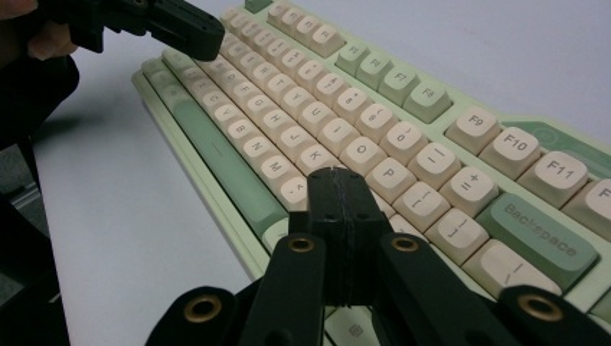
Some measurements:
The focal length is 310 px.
(1) Which is at a greater distance from the camera, the keyboard or the spacebar?
Solution: the spacebar
(2) Looking at the spacebar, how wide is it? (Unit: mm)
Solution: approximately 16 mm
